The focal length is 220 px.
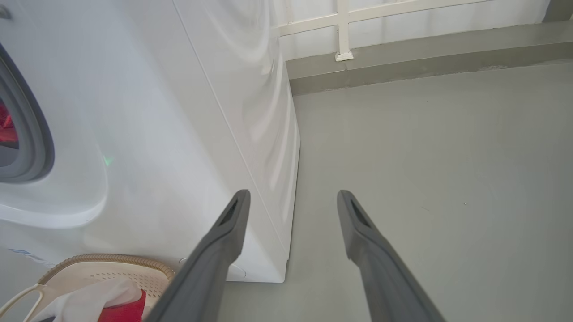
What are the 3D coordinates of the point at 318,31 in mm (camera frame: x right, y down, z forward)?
(150, -695, 1008)

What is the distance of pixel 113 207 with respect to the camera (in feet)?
0.854

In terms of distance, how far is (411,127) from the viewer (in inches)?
27.17

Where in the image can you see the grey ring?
(42,133)

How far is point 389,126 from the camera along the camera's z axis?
0.715 metres

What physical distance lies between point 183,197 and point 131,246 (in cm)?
18.2

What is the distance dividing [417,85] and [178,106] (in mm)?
978

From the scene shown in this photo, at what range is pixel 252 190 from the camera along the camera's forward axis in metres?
0.279

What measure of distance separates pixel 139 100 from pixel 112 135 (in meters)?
0.052

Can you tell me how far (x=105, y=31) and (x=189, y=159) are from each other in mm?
101

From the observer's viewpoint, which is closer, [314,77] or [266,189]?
[266,189]

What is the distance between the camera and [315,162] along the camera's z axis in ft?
2.170

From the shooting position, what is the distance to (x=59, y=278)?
38.4 centimetres

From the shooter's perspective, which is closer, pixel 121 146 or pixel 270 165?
pixel 121 146

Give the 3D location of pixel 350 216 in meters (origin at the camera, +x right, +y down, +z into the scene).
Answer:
(0.026, 0.015, 0.090)

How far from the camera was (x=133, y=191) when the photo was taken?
0.764 feet

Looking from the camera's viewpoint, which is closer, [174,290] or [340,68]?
[174,290]

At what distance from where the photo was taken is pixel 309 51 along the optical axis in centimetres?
107.7
